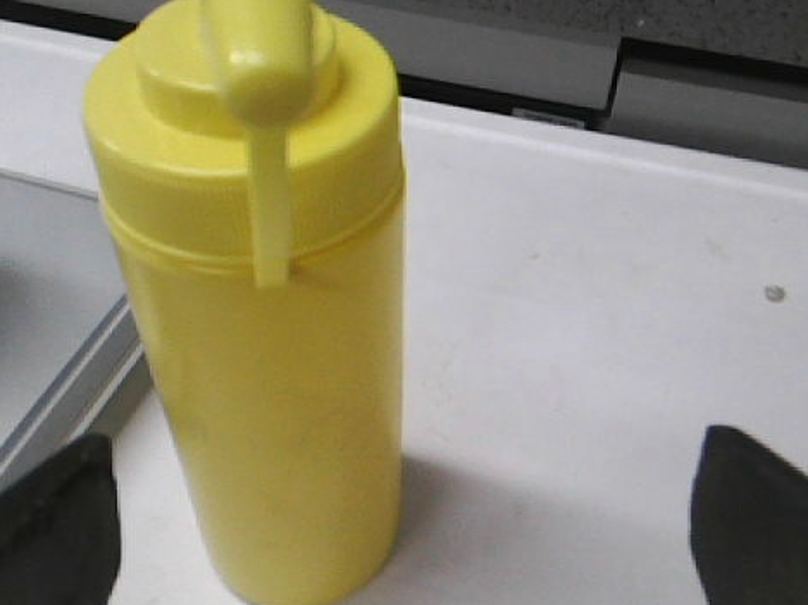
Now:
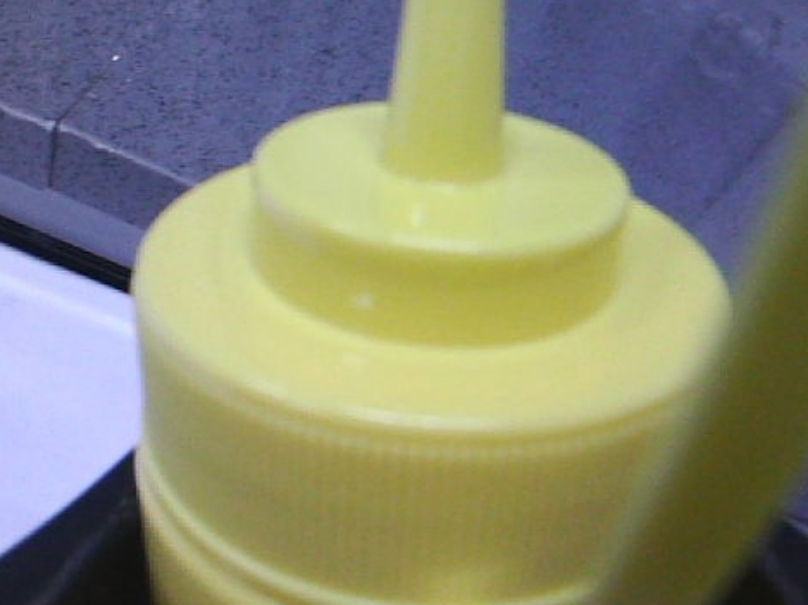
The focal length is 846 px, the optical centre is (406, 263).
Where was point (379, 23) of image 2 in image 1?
out of view
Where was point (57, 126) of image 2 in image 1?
out of view
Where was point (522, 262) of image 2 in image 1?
out of view
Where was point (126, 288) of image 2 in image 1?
hidden
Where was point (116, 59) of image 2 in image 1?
out of view
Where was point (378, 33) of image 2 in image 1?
out of view
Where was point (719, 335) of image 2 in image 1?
out of view
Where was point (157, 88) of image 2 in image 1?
out of view
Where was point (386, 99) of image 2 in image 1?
out of view
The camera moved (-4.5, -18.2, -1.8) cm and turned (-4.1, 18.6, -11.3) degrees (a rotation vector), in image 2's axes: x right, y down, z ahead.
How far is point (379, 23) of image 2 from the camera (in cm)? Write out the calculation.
In image 1: out of view, so can't triangulate
Depth ≈ 52.4 cm
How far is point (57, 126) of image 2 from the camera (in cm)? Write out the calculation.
In image 1: out of view, so can't triangulate
Depth ≈ 36.6 cm
